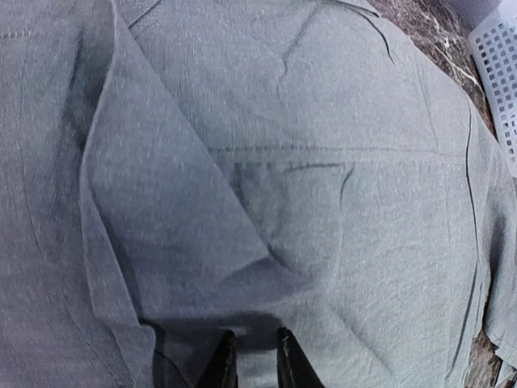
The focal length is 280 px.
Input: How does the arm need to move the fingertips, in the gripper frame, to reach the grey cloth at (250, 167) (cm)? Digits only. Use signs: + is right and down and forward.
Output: -0.3, -5.3, 3.8
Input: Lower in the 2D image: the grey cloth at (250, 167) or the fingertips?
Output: the fingertips
